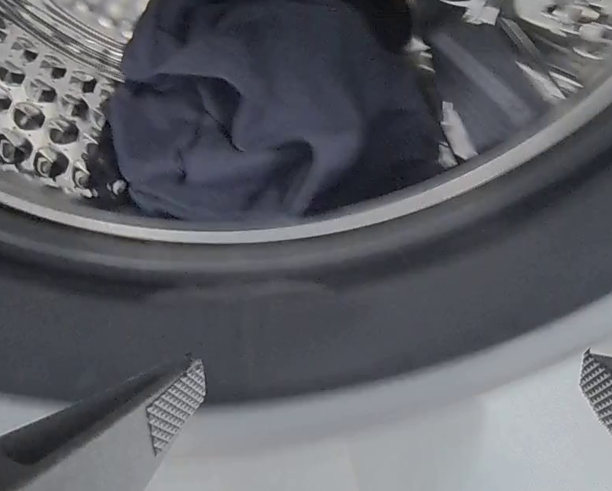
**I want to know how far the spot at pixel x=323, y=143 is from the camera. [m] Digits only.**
0.188

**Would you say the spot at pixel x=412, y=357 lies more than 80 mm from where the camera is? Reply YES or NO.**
YES

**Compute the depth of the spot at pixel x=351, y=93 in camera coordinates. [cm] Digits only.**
20.1

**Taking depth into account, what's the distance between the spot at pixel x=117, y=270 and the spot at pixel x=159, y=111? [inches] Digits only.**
3.4

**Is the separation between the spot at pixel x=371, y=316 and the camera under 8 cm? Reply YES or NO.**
NO

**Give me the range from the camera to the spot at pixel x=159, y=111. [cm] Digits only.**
20.1

